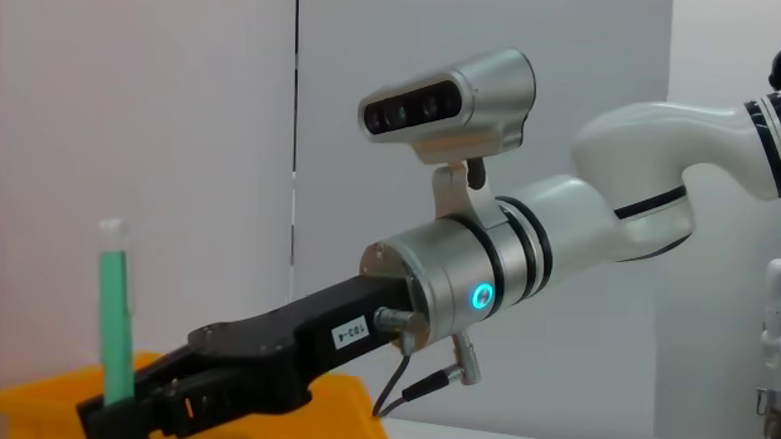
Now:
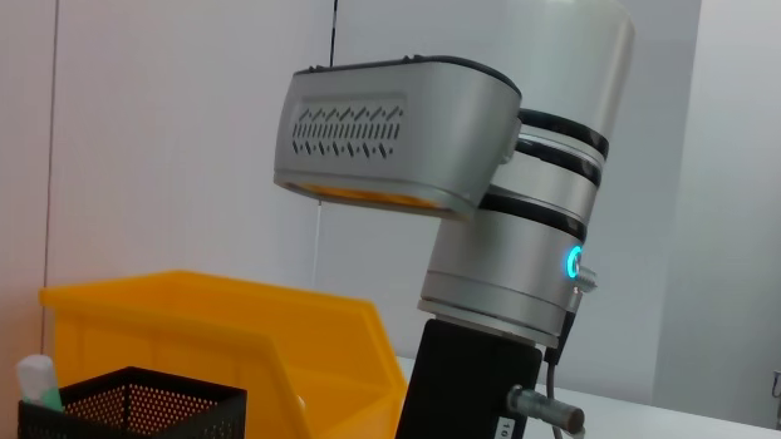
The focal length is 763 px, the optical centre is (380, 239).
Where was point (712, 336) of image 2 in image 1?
[693, 358]
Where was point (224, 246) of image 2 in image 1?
[193, 317]
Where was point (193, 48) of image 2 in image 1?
[150, 112]
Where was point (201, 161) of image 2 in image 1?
[164, 230]
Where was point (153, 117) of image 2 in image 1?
[110, 189]
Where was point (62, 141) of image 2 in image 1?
[9, 224]
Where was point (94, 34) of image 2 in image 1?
[41, 107]
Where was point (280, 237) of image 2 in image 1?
[253, 301]
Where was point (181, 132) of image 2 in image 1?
[141, 202]
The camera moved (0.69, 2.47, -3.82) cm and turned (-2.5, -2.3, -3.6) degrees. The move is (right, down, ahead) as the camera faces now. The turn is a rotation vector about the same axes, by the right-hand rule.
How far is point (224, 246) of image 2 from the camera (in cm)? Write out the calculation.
Same point in image 1: (193, 317)
Lens distortion: small
Without the rotation = (193, 317) rotated by (2.5, 2.3, 3.6) degrees = (222, 272)
Shift in y = 272 - 246 = 26 px
Pixels from centre = 272 - 239 = 33 px
Depth = (focal length · move down - pixels from centre · move ahead) / shift = (763 · 2.47 - 33 · (-3.82)) / 26 = (1884.61 - (-126.06)) / 26 = 2010.67 / 26 = 77.3 cm
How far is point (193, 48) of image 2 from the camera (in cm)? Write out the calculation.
Same point in image 1: (150, 112)
Lens distortion: small
Without the rotation = (150, 112) rotated by (2.5, 2.3, 3.6) degrees = (191, 66)
Shift in y = 66 - 48 = 18 px
Pixels from centre = 66 - 239 = -173 px
Depth = (focal length · move down - pixels from centre · move ahead) / shift = (763 · 2.47 - (-173) · (-3.82)) / 18 = (1884.61 - 660.86) / 18 = 1223.75 / 18 = 68.0 cm
